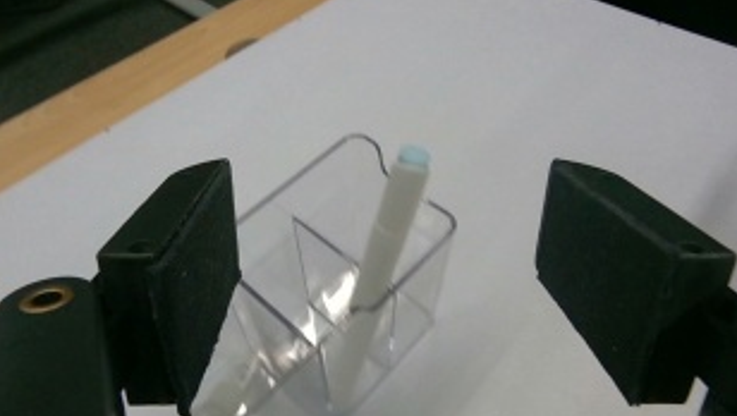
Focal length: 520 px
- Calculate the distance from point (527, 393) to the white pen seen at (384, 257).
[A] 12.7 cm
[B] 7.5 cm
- A
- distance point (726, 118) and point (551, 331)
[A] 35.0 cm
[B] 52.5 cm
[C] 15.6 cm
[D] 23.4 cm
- D
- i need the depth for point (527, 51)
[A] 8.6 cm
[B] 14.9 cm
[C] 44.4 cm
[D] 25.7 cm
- C
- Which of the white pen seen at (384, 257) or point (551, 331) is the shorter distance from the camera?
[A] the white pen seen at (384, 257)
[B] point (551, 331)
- A
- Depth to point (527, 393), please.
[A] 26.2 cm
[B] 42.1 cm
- A
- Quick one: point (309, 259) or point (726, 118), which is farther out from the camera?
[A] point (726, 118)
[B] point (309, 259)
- A
